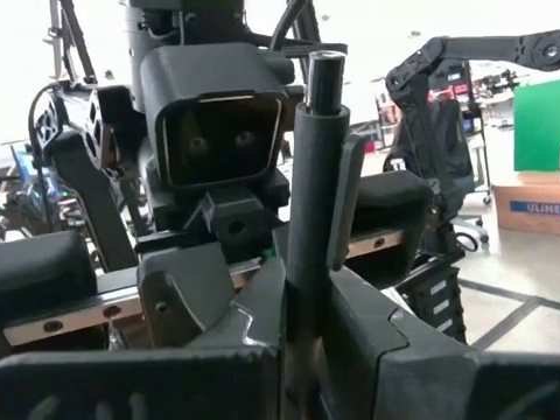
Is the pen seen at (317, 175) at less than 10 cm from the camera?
yes
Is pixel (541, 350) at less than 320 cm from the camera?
yes
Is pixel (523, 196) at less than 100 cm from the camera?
no
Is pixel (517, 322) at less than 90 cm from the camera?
no
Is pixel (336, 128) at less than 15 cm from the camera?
yes
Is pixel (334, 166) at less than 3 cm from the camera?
no
